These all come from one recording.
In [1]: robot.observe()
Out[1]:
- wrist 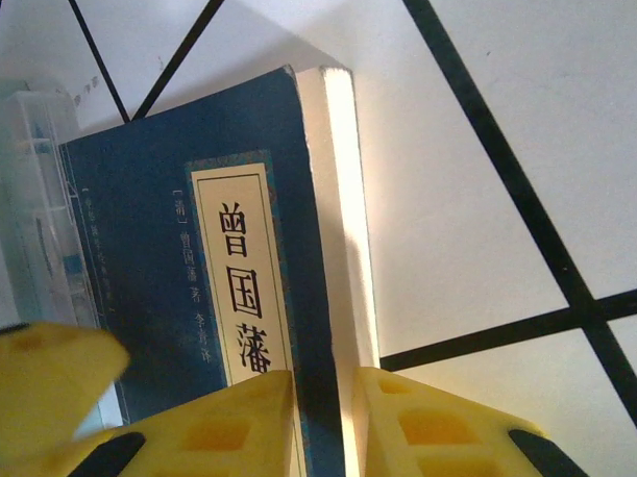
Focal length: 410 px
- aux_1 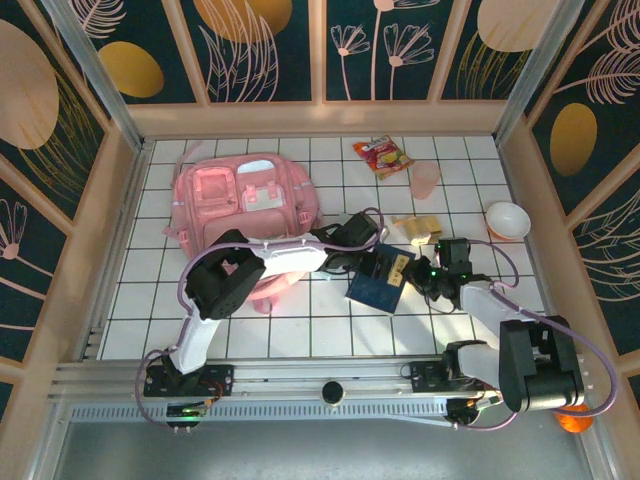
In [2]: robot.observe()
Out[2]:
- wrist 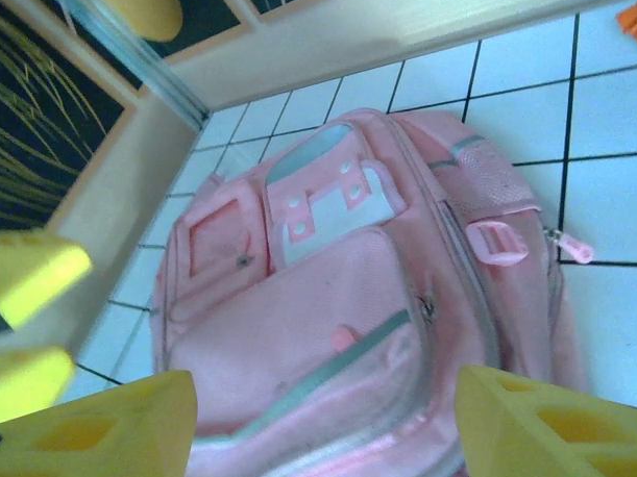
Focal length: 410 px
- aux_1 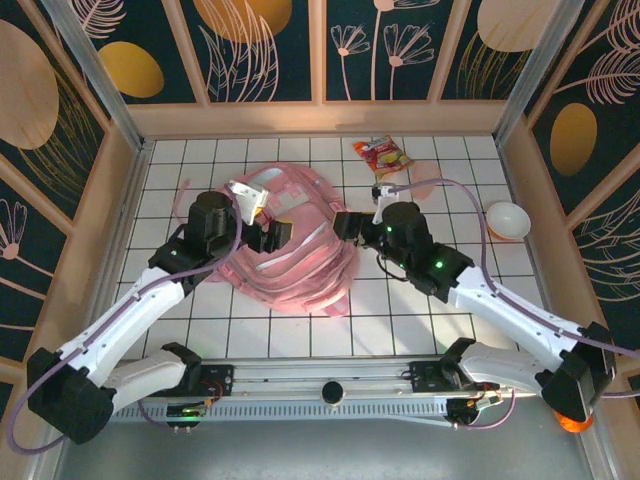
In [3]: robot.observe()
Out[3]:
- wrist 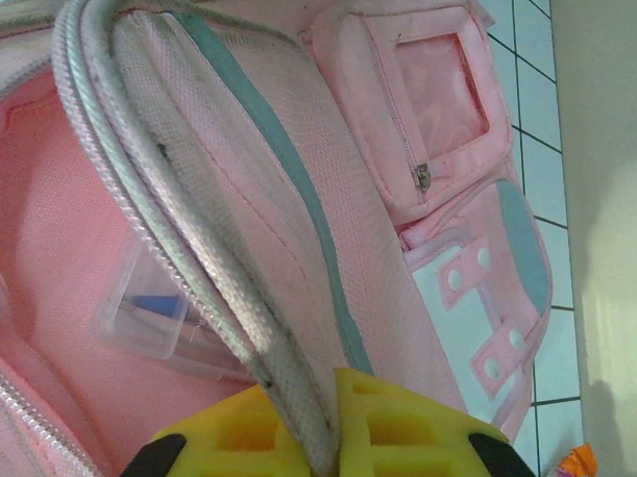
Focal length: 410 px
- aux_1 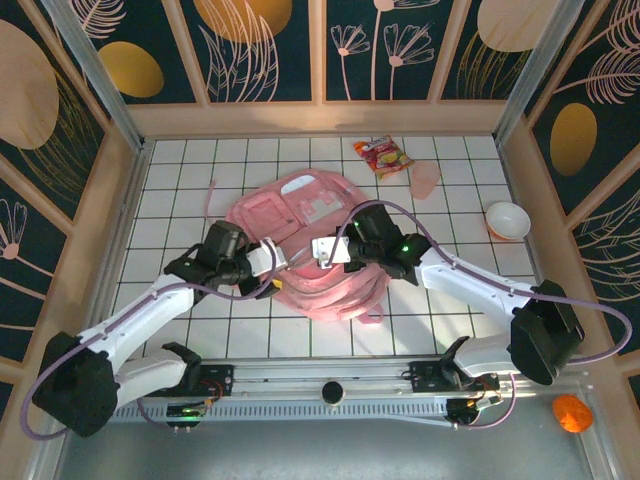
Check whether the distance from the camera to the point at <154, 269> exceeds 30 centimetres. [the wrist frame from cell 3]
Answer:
Nope
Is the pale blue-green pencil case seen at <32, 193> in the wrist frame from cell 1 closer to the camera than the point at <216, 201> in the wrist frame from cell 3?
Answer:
Nope
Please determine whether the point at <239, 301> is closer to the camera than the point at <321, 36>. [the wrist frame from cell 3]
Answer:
Yep
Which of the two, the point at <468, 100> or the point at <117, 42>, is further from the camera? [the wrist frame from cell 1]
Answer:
point at <117, 42>
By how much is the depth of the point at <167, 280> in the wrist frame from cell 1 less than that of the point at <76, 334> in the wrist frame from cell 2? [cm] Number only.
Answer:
55.6
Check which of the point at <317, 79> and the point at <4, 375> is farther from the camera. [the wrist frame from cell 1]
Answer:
point at <4, 375>
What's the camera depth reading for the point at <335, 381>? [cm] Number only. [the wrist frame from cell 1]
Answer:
8.8
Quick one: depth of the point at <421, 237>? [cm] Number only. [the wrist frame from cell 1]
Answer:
8.4
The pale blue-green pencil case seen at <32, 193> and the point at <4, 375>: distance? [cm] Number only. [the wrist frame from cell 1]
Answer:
7.4
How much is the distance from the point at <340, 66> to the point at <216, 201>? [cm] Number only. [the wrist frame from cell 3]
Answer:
13.7
